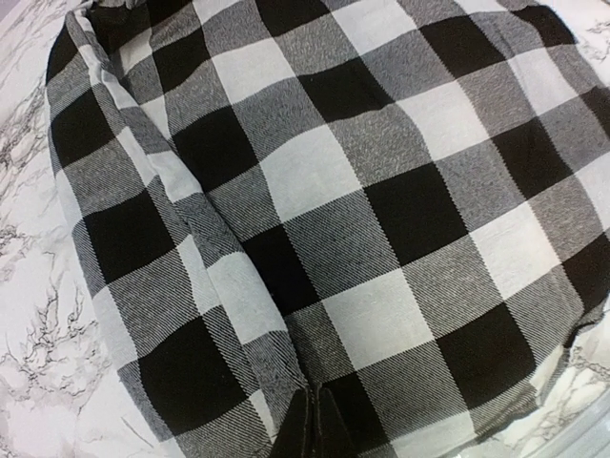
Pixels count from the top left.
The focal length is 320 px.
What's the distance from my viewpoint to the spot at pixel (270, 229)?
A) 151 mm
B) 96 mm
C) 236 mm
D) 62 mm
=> A) 151 mm
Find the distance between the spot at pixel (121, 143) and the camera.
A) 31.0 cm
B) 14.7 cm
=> B) 14.7 cm
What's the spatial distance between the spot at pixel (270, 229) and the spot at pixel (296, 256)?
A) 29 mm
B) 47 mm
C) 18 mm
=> C) 18 mm
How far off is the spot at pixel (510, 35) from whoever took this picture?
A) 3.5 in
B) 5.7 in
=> B) 5.7 in
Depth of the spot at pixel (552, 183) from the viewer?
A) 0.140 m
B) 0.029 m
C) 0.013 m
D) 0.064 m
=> A) 0.140 m
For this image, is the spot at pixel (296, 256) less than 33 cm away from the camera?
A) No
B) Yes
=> B) Yes
